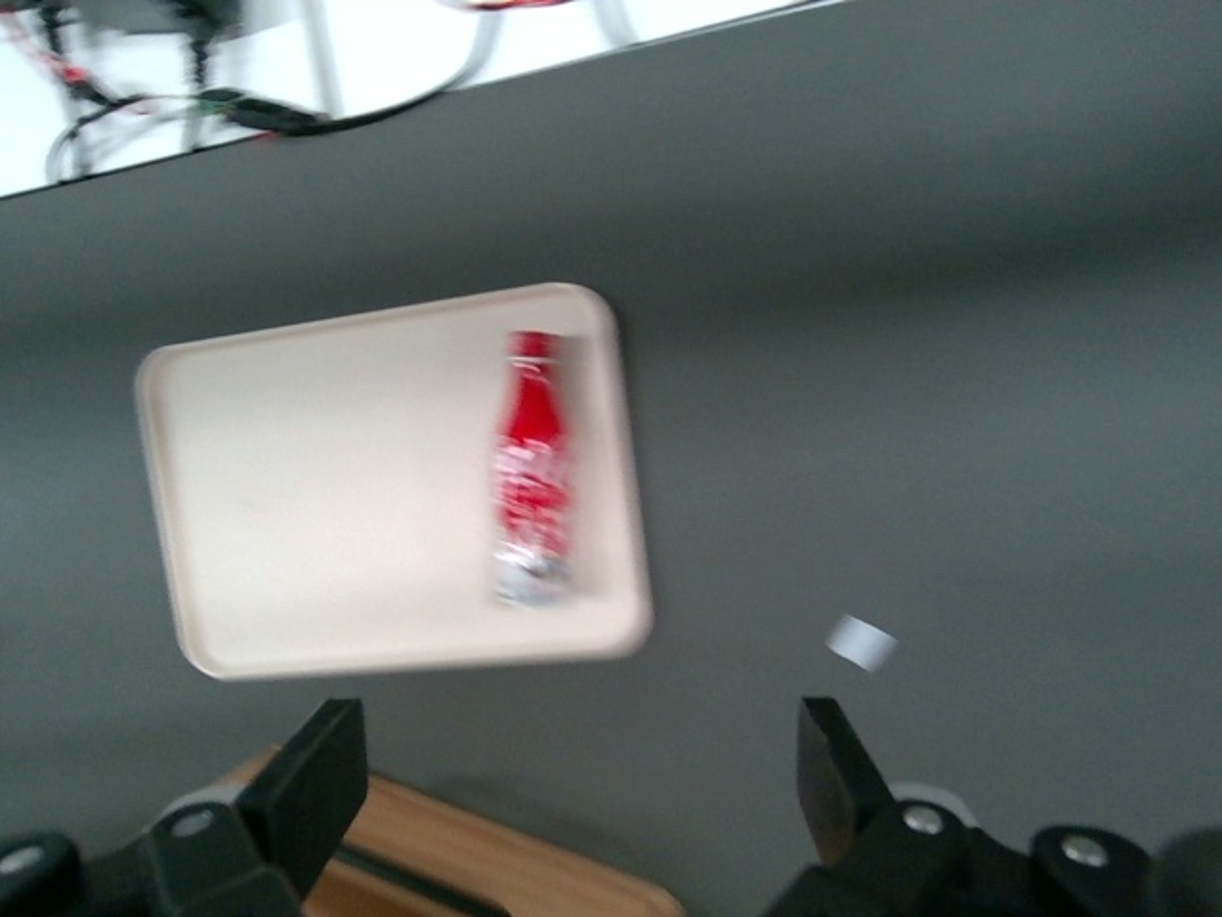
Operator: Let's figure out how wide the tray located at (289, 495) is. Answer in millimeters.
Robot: About 272 millimeters across.
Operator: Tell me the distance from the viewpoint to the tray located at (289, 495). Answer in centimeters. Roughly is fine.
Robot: Approximately 57 centimeters.
